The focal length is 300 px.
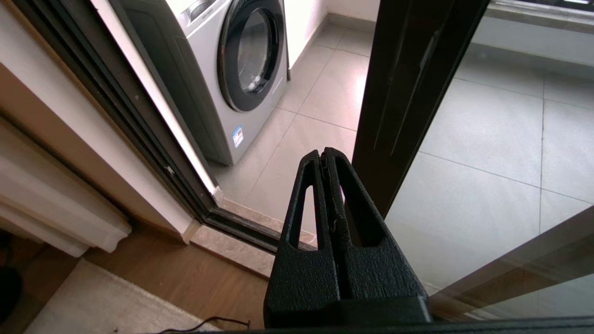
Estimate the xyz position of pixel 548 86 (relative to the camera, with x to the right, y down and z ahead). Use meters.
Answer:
(1.278, -0.418, 1.497)

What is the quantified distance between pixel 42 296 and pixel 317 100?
1.49 meters

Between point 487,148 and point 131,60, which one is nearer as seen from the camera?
point 131,60

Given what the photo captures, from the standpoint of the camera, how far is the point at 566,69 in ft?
5.02

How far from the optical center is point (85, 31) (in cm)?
57.3

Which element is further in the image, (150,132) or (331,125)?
(331,125)

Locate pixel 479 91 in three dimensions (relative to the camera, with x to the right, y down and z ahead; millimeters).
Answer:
(930, -397, 1512)

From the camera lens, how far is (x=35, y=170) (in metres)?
0.84

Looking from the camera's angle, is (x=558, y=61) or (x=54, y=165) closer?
(x=54, y=165)

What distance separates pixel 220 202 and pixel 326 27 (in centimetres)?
124.3

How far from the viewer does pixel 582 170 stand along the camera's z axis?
4.145ft

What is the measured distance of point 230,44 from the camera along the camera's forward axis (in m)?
0.99

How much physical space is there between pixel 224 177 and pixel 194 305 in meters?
0.60

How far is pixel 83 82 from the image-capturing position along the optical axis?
2.058 ft

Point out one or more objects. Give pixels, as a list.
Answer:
- short handle (427, 52)

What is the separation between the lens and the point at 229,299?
45.19 inches

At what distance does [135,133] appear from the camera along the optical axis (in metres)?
0.79

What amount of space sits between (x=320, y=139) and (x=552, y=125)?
1095 mm
